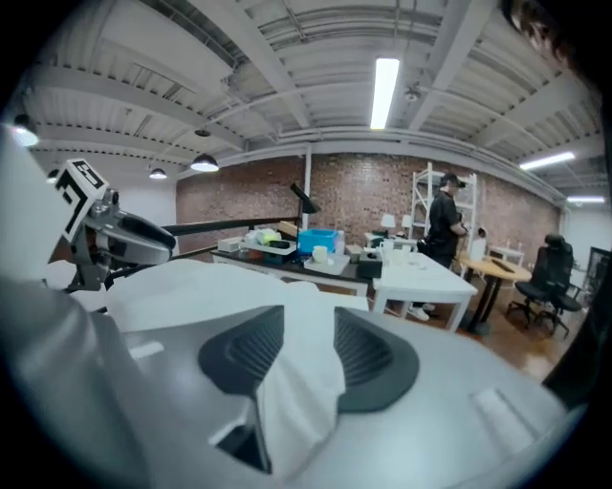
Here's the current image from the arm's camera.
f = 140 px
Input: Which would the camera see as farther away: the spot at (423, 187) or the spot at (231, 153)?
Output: spot at (231, 153)
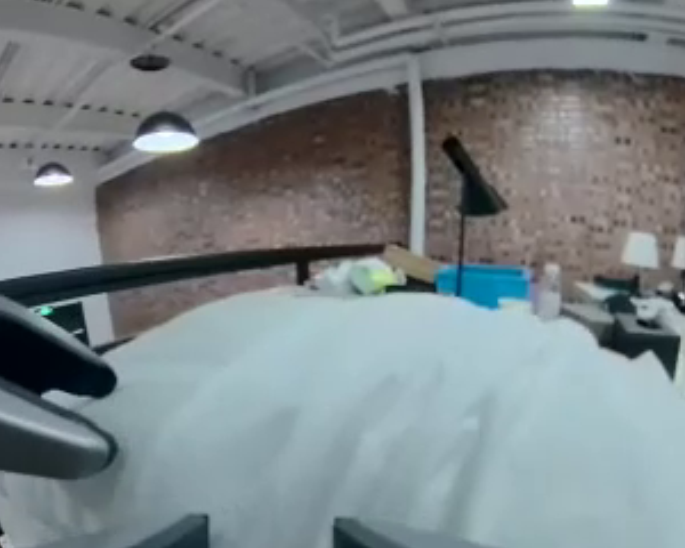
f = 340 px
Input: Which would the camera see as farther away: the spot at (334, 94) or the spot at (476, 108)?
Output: spot at (334, 94)
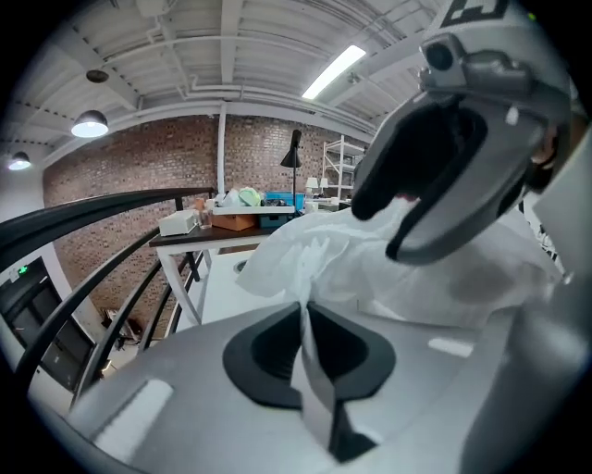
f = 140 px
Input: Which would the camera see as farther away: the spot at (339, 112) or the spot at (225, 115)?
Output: spot at (339, 112)
